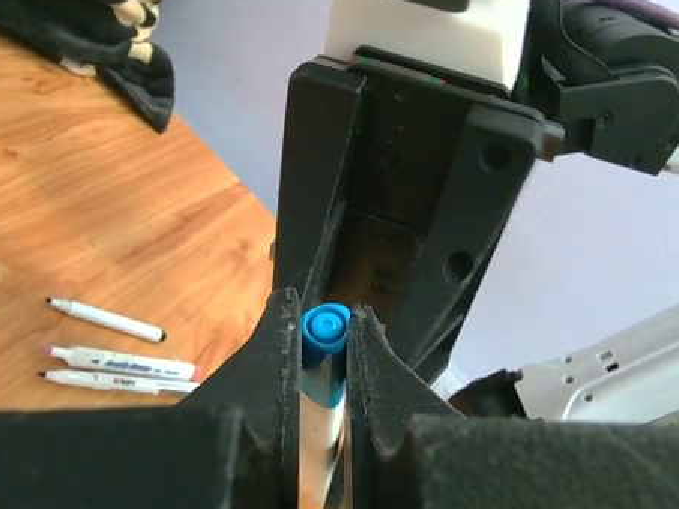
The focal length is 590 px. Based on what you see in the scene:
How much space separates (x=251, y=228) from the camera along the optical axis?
622 mm

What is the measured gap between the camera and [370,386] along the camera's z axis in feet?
0.294

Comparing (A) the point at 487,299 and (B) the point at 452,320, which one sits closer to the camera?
(B) the point at 452,320

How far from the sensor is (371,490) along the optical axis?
0.164 feet

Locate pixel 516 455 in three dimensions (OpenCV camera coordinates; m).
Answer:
(0.010, 0.011, 0.033)

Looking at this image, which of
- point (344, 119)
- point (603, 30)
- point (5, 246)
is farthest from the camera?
point (5, 246)

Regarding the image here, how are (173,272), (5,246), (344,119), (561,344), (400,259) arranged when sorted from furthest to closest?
(561,344) > (173,272) > (5,246) > (400,259) > (344,119)

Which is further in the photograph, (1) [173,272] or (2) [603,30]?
(1) [173,272]

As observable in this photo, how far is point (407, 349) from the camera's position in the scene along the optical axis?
173 mm

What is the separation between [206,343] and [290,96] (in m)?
0.317

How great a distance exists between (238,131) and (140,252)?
0.292 meters

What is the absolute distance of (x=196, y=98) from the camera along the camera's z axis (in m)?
0.700

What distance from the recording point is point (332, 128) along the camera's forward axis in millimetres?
168

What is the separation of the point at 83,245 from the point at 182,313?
3.49 inches

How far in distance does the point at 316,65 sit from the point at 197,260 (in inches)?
14.42

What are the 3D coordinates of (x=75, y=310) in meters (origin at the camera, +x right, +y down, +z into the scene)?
(-0.166, 0.035, 0.366)

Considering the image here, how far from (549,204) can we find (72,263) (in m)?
0.520

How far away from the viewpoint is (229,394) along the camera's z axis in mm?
85

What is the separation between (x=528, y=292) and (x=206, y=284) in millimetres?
417

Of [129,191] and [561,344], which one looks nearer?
[129,191]

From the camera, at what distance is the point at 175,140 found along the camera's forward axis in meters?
0.619

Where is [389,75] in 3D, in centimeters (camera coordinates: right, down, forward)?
(1.4, -5.1, 16.7)

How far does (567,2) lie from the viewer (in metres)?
0.270
